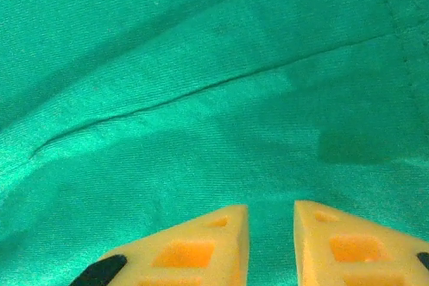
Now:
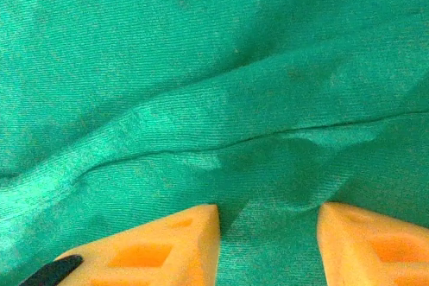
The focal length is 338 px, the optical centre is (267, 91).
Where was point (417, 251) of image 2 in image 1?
on the gripper
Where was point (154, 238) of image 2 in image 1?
on the gripper
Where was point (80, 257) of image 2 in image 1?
on the gripper
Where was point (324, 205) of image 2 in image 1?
moved
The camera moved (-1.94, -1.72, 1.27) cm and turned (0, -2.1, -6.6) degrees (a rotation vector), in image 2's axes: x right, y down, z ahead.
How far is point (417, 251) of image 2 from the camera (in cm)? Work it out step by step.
Match in image 1: it moves with the camera, so can't triangulate
Estimated depth ~ 6.9 cm
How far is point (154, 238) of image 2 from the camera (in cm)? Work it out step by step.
Match in image 1: it moves with the camera, so can't triangulate
Estimated depth ~ 7.2 cm
